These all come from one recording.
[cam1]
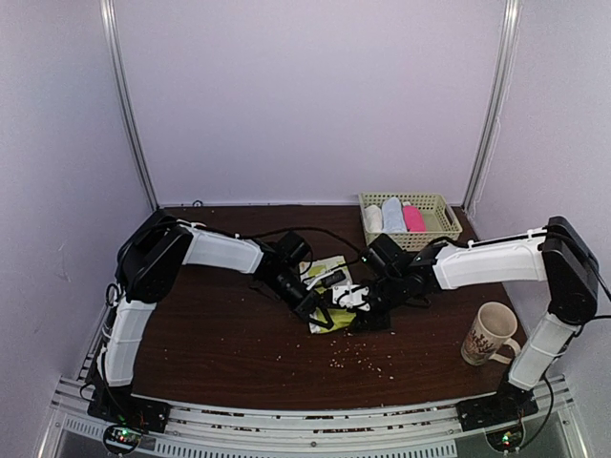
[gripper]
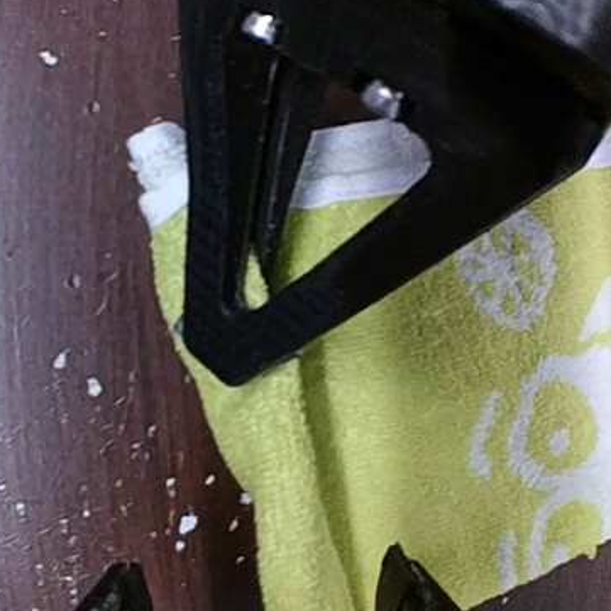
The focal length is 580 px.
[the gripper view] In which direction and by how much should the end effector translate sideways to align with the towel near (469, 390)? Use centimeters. Maybe 5cm right.
